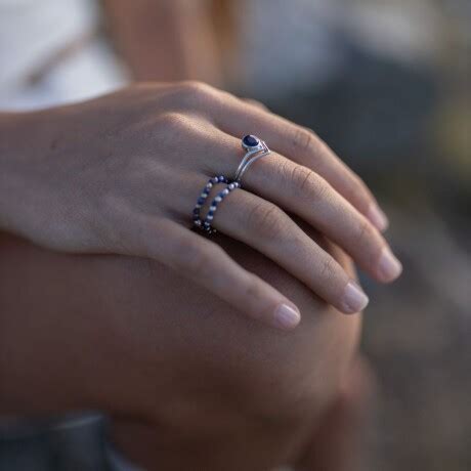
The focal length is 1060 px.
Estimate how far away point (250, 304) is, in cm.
35.1
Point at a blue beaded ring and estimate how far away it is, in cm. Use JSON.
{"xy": [204, 198], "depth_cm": 36.5}
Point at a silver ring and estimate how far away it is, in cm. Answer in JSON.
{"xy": [251, 154], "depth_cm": 37.8}
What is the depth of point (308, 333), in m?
0.38
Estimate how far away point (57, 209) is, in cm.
38.3
